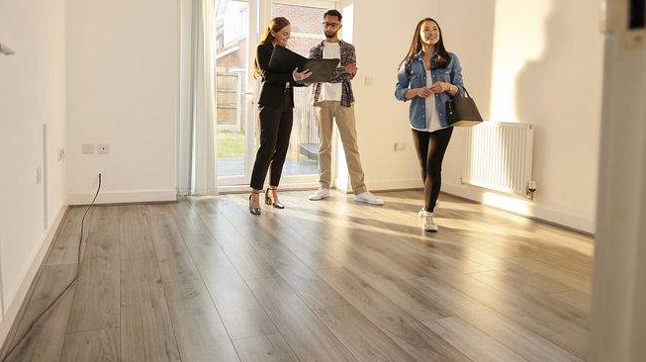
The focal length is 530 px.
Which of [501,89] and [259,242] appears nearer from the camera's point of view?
[259,242]

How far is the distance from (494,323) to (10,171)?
1974 mm

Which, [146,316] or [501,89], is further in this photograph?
[501,89]

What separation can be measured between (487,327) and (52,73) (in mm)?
2910

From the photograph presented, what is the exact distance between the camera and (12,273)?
6.66 feet

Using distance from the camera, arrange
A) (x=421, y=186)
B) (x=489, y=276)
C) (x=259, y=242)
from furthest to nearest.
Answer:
(x=421, y=186) > (x=259, y=242) > (x=489, y=276)

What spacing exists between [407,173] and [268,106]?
2.17m

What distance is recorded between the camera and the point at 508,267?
113 inches

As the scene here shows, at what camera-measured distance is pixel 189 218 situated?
12.7 ft

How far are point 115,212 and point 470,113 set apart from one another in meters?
2.69

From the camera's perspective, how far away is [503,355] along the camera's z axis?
1794 mm

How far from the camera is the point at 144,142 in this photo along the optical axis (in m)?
4.38

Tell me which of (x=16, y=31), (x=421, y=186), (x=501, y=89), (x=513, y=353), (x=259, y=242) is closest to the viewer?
(x=513, y=353)

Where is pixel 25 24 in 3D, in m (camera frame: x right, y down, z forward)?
(-1.32, -0.70, 2.34)

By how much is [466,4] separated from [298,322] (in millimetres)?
4046

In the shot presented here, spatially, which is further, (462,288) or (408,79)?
(408,79)

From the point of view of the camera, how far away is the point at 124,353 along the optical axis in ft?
5.66

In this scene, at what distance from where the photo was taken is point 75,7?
13.3 feet

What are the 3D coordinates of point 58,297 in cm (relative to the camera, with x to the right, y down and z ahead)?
(-111, 49, 221)

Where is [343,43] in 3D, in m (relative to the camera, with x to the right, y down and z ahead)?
(0.18, -1.18, 4.54)

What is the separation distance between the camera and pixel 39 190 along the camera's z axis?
2764 millimetres

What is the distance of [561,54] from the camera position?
396 cm

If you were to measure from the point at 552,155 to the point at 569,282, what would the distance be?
5.56ft
